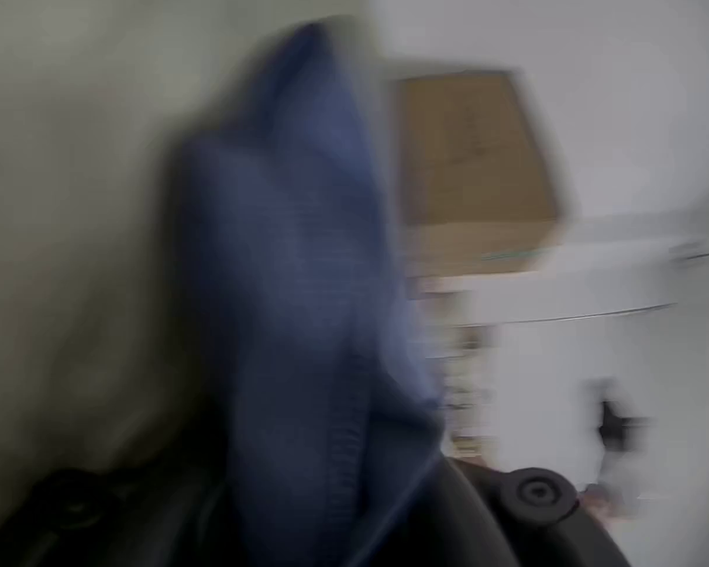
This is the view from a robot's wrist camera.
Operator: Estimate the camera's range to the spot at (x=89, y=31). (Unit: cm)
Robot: 4.2
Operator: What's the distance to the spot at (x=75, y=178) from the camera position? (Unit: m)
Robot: 0.050
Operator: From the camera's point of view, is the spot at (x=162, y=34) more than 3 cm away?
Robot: yes
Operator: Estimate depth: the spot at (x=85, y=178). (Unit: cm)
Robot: 5.3
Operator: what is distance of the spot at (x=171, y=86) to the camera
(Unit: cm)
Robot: 7.5
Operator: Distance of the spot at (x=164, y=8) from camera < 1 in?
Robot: no
